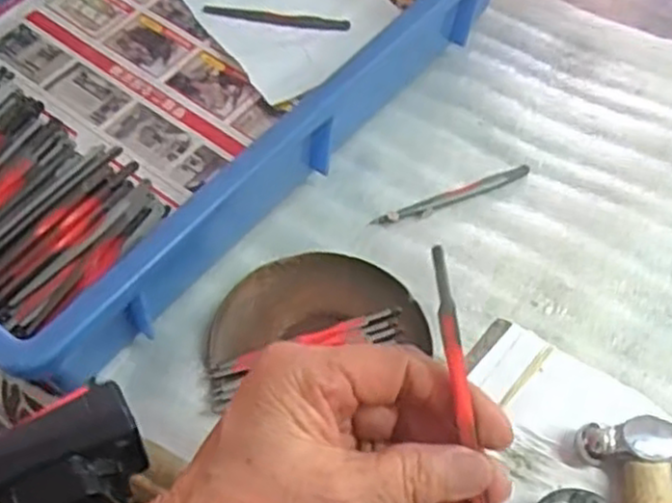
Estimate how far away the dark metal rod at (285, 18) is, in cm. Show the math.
Edge pixels: (203, 11), (350, 26)
True size across the view ≈ 10.3 cm
Size in pixels = sqrt((350 - 203)^2 + (26 - 11)^2) = 148 px
Focal length ≈ 730 px
Depth = focal length * true size / size in pixels = 730 * 10.3 / 148 = 50.8 cm
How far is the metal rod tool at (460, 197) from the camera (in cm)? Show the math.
Edge pixels: (375, 225), (530, 169)
True size across the view ≈ 10.0 cm
Size in pixels = sqrt((530 - 375)^2 + (225 - 169)^2) = 165 px
Depth = focal length * true size / size in pixels = 730 * 10.0 / 165 = 44.2 cm
